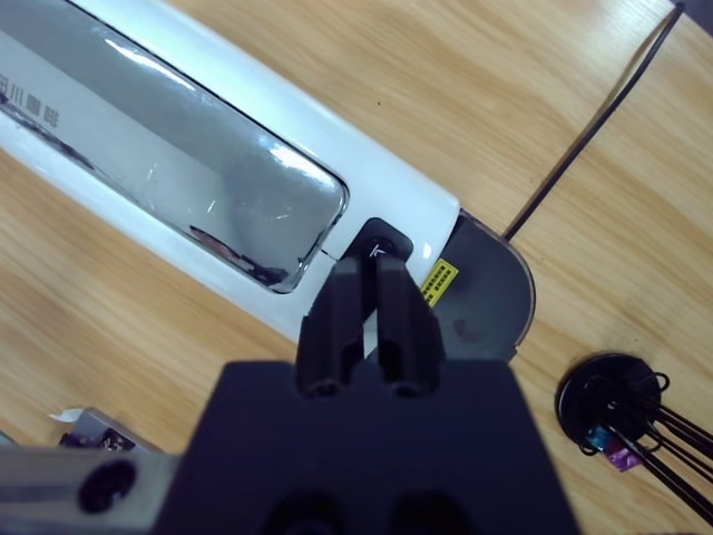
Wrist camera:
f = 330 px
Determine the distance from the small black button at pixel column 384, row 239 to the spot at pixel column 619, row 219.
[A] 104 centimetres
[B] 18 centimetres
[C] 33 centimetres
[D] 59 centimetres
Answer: C
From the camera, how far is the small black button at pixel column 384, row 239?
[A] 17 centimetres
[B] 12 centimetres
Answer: B
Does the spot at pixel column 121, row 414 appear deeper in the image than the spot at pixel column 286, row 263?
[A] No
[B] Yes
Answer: B
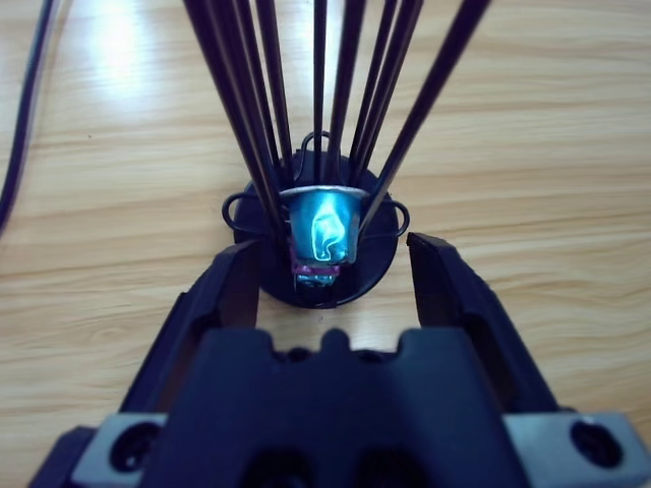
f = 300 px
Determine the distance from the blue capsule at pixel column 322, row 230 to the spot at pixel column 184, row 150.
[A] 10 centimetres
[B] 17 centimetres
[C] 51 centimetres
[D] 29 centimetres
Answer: B
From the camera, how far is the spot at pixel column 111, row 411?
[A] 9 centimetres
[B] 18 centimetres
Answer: B
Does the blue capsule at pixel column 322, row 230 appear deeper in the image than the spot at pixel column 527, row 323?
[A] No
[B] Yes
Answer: A
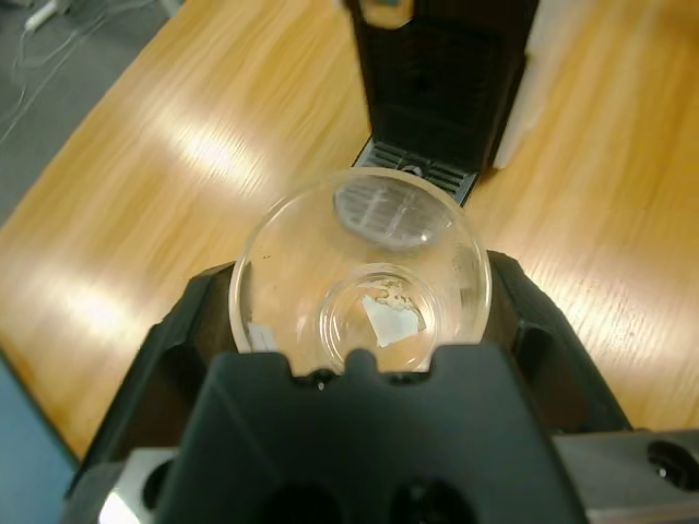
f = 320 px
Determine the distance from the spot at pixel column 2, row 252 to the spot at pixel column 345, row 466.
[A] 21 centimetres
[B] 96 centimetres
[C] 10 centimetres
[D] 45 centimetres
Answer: D
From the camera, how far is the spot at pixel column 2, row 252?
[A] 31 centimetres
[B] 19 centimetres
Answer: A
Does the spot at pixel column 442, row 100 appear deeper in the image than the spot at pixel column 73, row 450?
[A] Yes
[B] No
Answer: B
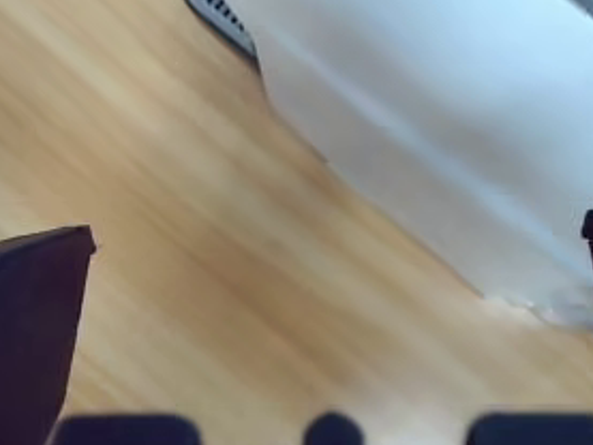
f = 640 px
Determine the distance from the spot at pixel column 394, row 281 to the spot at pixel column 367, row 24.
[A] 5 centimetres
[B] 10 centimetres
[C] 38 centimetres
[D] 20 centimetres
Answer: D
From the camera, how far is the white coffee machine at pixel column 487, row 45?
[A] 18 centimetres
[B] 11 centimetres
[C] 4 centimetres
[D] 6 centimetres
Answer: A
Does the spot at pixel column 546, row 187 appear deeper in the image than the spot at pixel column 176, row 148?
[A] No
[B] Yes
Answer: A
